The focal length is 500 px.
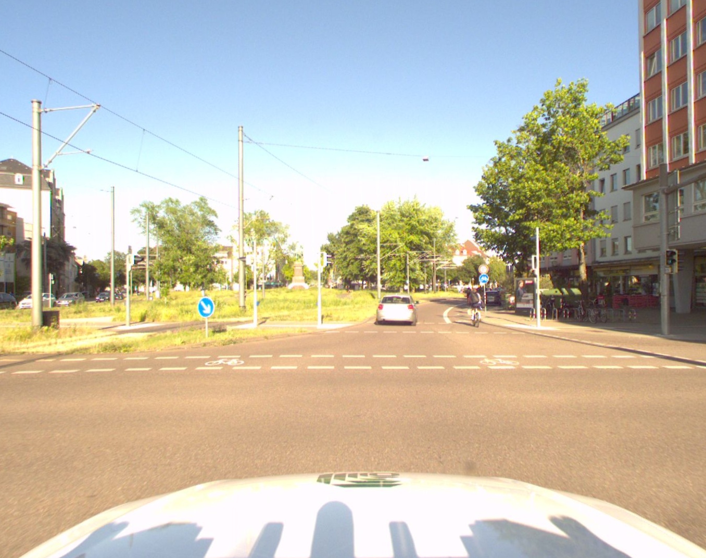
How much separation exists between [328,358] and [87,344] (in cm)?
738

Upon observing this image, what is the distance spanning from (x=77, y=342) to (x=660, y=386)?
1450 centimetres

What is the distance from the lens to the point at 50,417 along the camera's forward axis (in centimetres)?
589

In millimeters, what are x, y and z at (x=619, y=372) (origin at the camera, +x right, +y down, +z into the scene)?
(4797, 1666, 9118)

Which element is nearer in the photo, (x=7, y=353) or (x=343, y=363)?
(x=343, y=363)

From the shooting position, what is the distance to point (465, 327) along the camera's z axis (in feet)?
71.2

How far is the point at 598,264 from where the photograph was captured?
4686cm

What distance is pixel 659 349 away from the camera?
1329 centimetres

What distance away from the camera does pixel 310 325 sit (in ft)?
71.5

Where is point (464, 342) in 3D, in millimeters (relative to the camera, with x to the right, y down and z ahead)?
(3275, 1854, 14931)

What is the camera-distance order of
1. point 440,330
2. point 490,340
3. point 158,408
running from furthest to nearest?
point 440,330 → point 490,340 → point 158,408

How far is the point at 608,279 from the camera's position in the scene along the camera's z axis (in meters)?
40.6

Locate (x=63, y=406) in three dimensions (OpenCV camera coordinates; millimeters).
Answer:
(-3724, 1620, 6457)

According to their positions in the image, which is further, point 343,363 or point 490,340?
point 490,340

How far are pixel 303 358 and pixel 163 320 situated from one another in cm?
1553

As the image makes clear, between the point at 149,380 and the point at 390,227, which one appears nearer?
the point at 149,380

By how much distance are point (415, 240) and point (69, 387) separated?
71.6 m

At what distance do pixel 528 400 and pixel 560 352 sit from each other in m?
6.30

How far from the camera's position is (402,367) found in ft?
31.9

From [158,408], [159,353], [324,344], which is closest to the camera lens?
[158,408]

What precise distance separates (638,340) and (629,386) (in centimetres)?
1034

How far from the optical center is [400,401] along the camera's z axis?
6.68 metres

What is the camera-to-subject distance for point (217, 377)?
8.55 metres
